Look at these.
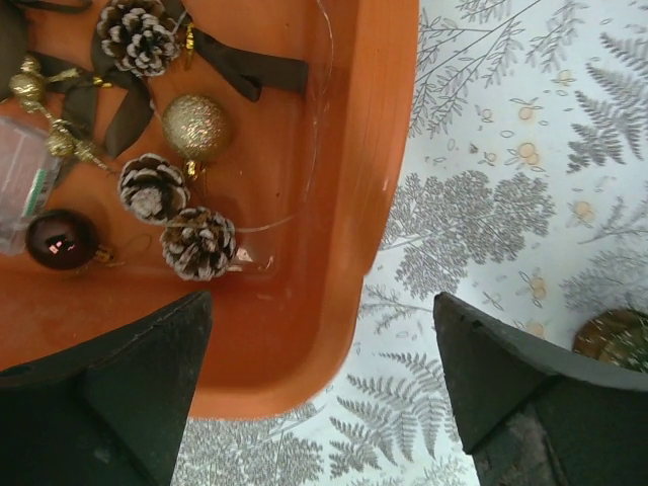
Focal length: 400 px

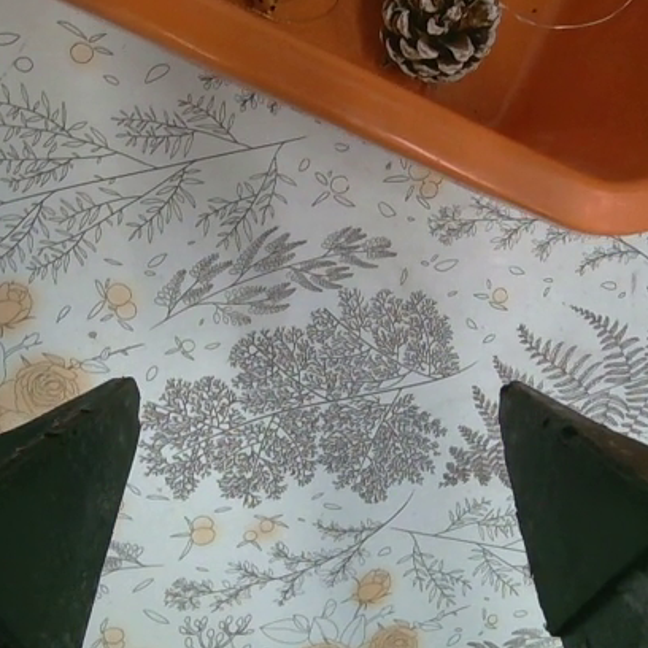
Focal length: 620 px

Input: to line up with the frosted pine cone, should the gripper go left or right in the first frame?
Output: Left.
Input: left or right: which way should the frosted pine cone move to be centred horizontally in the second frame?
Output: Left.
